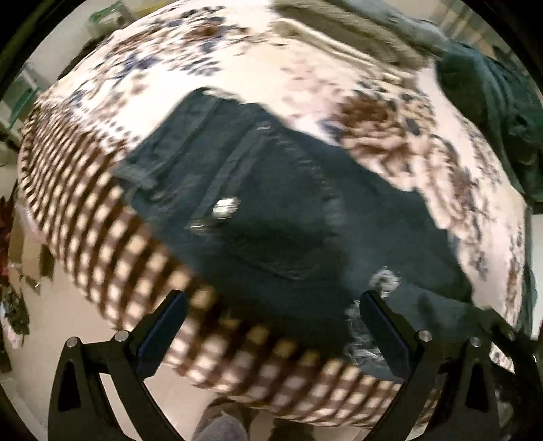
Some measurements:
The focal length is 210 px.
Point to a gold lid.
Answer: Not in frame.
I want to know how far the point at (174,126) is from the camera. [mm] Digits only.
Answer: 208
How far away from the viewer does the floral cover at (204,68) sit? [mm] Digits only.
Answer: 254
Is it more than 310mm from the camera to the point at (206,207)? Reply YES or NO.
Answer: NO.
